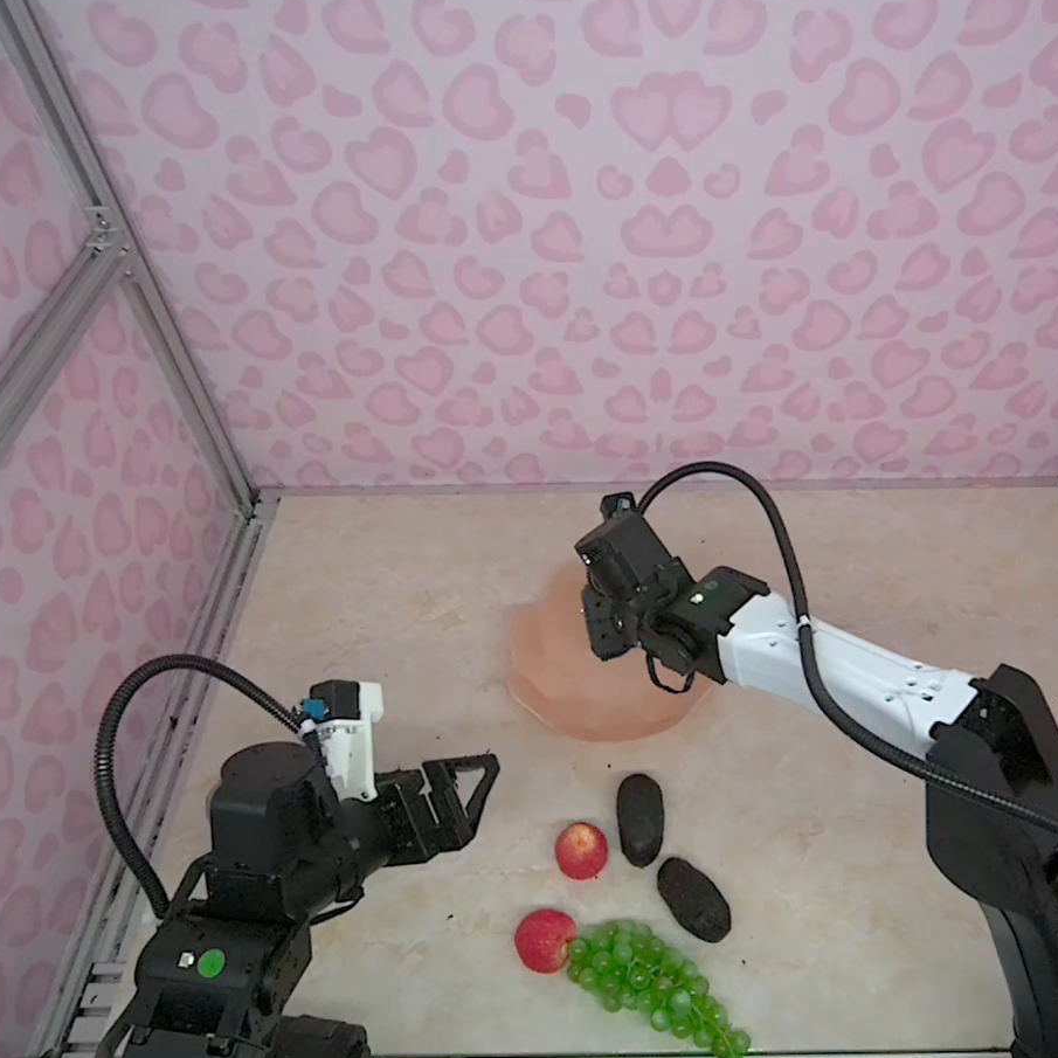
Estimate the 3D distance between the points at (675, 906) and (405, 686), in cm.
41.1
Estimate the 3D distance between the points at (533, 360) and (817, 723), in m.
0.566
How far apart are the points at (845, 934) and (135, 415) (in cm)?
96.8
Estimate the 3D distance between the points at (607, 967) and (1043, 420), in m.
0.905
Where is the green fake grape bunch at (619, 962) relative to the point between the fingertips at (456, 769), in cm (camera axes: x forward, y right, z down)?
5.2, 13.8, 18.7
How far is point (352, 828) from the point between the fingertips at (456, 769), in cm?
13.0
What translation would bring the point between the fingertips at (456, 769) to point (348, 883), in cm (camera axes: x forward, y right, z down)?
-13.1, -5.1, 4.8
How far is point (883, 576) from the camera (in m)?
1.138
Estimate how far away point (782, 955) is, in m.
0.835
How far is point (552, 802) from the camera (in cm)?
93.4
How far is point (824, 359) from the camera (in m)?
1.117
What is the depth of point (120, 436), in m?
0.996
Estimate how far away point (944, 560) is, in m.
1.156
